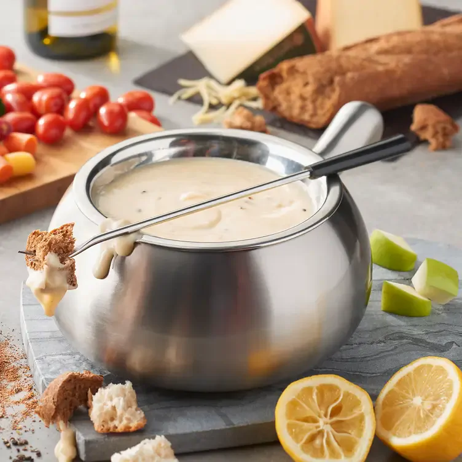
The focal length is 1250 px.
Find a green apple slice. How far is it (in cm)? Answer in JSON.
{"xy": [403, 300], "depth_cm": 89.6}
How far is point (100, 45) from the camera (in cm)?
149.1
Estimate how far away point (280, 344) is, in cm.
77.1
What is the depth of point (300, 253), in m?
0.77
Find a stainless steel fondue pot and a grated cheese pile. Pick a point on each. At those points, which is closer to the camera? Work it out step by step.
Stainless steel fondue pot: at (217, 281), depth ≈ 75.3 cm
Grated cheese pile: at (217, 97), depth ≈ 137.7 cm
Depths: 75.3 < 137.7
Closer to the camera: stainless steel fondue pot
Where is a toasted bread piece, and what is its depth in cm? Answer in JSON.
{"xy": [66, 395], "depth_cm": 76.7}
